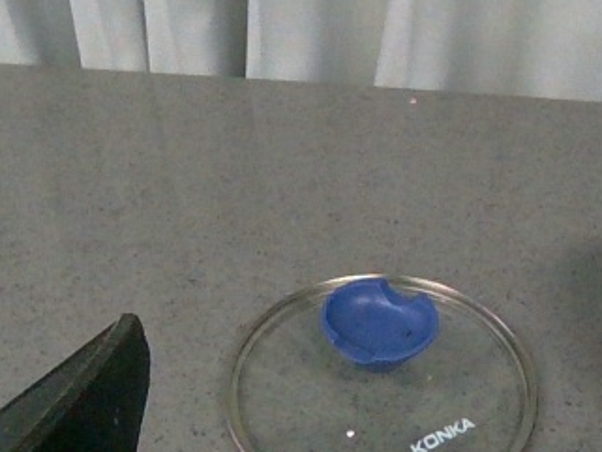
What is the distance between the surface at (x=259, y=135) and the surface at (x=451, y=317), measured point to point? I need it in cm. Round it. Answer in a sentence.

I'd say 28 centimetres.

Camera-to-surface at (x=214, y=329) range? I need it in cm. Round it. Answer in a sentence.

I'd say 46 centimetres.

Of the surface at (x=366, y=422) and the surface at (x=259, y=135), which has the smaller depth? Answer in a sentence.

That would be the surface at (x=366, y=422).

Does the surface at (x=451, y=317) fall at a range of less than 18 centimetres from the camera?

no

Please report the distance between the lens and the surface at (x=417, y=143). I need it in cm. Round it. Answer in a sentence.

That's 64 centimetres.

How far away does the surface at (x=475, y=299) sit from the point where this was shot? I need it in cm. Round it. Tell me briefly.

Somewhere near 47 centimetres.

